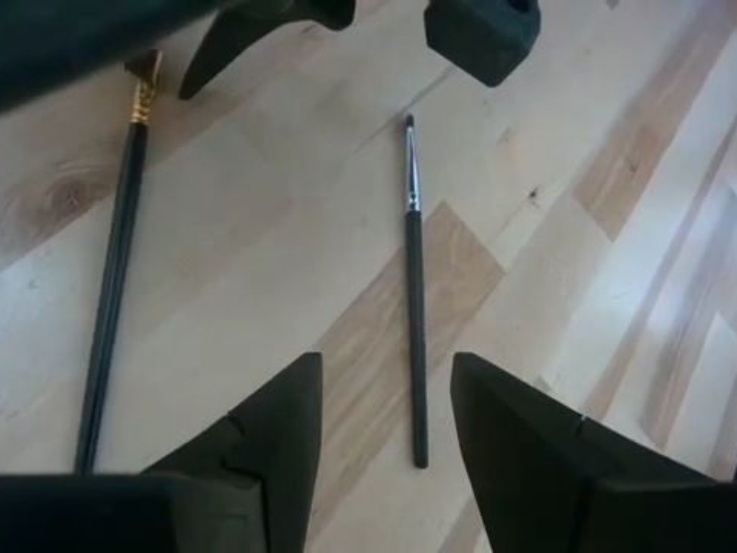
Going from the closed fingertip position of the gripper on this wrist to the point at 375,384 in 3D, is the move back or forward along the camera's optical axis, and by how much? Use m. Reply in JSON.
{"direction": "forward", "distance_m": 0.086}

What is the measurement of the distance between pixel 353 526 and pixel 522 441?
126mm

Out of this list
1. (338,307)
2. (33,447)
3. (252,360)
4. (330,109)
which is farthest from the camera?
(330,109)

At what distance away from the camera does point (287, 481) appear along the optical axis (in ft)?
0.223

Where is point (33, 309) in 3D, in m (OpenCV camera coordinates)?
(-0.103, 0.010, 0.148)

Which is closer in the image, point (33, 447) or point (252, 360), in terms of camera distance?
point (33, 447)

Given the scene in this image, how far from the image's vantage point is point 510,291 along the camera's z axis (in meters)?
0.241

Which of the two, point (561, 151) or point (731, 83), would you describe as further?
point (731, 83)

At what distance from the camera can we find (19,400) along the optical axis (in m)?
0.141

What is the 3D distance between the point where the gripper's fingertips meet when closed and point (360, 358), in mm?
87

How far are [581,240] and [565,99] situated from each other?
8.9 centimetres

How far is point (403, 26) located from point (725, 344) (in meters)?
0.271

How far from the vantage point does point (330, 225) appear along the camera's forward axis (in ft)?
0.668

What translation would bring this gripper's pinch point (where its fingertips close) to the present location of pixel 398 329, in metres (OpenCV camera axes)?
(0.006, 0.002, 0.097)

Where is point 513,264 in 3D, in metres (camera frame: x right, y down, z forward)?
(0.071, -0.006, 0.245)

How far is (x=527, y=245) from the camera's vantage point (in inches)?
9.96

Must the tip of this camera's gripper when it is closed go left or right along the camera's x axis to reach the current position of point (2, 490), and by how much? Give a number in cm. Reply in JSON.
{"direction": "left", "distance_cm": 3.2}

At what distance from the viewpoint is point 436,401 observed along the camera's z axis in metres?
0.206

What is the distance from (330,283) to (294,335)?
0.086ft

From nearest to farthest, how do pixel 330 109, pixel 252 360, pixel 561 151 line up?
pixel 252 360 < pixel 330 109 < pixel 561 151

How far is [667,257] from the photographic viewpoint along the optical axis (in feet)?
1.005

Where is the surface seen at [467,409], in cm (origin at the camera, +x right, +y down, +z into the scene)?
(1.9, 2.6, 9.7)

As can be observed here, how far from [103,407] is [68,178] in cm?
7.6

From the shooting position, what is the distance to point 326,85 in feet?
0.720

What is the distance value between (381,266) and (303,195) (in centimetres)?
4.4

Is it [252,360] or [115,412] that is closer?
[115,412]

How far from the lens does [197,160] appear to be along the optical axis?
184 millimetres
